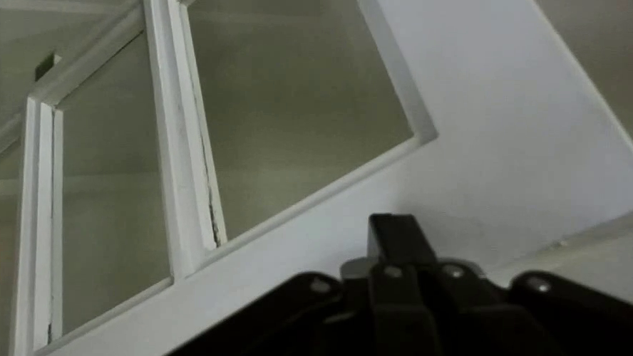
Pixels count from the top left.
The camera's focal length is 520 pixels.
What's the distance to the point at (194,340) from the camera position in centimetres? Number only.

10.1

Give me the depth of the point at (534,325). (Unit: centimetres) Number only.

10.0

Would you say the point at (561,281) is behind the point at (515,255), depth-wise, from the camera's view?

no

What's the depth to the point at (433,237) in centimetres? Number only.

16.4

Checking: how far is the point at (531,180) from my camera right now in centimetres? Number only.

15.3

Under 20 cm from the camera, the point at (629,159)?

yes

